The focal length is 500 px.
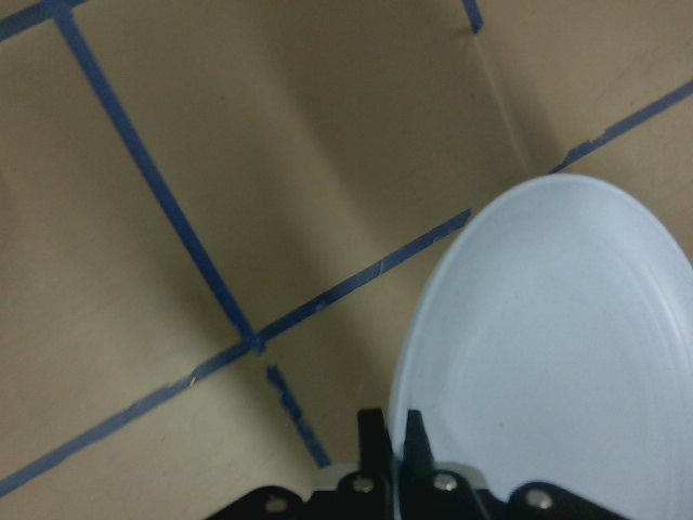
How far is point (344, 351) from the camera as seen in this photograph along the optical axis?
366 mm

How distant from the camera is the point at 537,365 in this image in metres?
0.200

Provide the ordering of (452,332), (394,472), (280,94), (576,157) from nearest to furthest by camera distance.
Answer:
1. (394,472)
2. (452,332)
3. (280,94)
4. (576,157)

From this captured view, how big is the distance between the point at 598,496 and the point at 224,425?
24.3 centimetres

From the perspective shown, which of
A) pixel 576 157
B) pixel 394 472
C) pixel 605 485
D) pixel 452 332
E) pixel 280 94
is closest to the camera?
pixel 394 472

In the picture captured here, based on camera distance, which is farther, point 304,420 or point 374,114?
point 304,420

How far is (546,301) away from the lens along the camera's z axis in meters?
0.203

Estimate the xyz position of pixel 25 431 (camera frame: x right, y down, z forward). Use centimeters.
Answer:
(-21.2, 11.2, 32.4)

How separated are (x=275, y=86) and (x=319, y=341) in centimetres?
17.7

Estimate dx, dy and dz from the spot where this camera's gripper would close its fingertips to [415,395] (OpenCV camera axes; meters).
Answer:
(0.010, -0.012, 0.010)

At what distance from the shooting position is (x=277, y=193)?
0.335m

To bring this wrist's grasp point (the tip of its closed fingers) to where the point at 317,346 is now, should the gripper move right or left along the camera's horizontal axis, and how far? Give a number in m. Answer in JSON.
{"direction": "left", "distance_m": 0.036}

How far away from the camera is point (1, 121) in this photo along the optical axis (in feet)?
0.953

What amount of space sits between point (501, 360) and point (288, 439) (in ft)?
0.736

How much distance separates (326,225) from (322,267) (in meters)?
0.029

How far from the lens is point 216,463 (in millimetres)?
358

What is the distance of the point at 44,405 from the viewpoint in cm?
32.4

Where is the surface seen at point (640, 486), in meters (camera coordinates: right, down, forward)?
(0.124, 0.098, 0.214)

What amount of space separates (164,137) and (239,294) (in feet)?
0.367

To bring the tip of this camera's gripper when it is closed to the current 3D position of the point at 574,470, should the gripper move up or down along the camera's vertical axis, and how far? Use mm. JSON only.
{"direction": "down", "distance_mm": 28}

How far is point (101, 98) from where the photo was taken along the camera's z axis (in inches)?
11.82

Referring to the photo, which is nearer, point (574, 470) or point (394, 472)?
point (394, 472)

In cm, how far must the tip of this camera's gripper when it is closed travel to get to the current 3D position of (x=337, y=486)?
4.9

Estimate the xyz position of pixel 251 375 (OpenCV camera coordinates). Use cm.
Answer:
(-7.0, 8.2, 35.3)

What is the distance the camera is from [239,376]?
351 mm

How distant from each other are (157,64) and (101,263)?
12.9 cm

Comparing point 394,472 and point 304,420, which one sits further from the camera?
point 304,420
